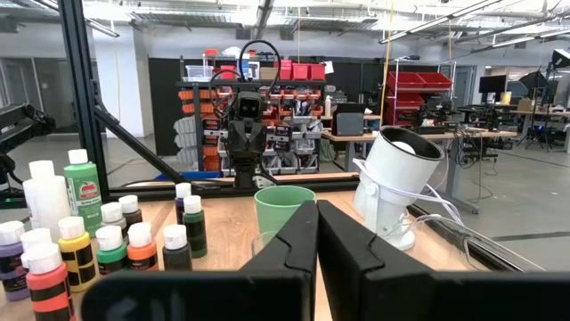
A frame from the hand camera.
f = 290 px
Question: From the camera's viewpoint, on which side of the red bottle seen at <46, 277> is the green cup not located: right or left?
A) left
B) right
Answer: A

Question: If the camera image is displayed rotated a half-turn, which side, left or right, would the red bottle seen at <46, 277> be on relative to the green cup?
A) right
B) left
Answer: A

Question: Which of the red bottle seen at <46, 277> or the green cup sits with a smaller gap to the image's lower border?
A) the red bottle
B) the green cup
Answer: A

